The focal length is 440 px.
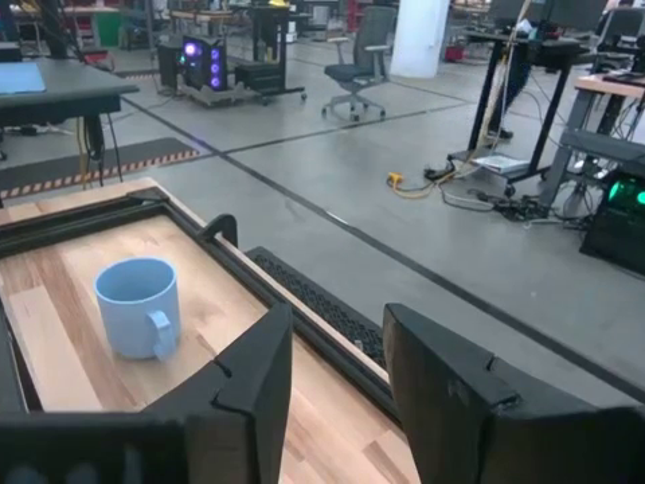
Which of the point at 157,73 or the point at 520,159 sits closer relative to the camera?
the point at 520,159

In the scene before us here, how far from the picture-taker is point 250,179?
3.030 metres

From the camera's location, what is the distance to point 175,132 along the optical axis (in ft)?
12.480

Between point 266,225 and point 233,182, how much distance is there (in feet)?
2.055

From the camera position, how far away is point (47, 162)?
3.044 metres

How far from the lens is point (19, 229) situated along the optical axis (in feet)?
2.190

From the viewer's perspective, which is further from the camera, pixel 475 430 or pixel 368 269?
pixel 368 269

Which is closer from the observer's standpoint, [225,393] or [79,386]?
[225,393]

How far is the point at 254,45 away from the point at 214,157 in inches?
72.26

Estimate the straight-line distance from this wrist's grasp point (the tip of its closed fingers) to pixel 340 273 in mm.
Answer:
2037

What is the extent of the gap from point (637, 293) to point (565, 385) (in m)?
0.858

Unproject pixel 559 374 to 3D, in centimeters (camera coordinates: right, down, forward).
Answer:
(87.4, 49.0, 165.6)

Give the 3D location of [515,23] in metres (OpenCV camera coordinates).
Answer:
(1.177, -1.340, 2.735)

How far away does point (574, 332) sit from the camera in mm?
1866

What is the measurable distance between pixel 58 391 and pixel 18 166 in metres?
3.218

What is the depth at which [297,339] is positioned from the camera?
0.528 m

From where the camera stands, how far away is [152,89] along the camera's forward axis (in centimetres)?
502.3

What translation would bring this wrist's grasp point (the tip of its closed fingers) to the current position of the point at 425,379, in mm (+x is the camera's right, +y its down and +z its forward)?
(15, 6, -28)

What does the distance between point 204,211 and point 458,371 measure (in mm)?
2638

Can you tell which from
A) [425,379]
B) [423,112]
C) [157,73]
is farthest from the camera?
[157,73]

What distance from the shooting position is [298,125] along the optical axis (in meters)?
4.151

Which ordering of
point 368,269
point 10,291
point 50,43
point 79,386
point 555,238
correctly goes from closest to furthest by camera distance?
1. point 79,386
2. point 10,291
3. point 50,43
4. point 368,269
5. point 555,238

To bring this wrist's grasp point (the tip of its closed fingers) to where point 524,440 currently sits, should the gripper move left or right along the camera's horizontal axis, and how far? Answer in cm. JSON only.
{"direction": "right", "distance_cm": 2.0}

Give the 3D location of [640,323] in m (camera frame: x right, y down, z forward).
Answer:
(1.368, 0.351, 1.951)

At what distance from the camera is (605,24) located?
105.87 inches

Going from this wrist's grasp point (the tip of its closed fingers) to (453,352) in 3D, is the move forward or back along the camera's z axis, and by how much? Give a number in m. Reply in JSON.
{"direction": "back", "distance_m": 0.032}

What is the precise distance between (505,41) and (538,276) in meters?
1.514
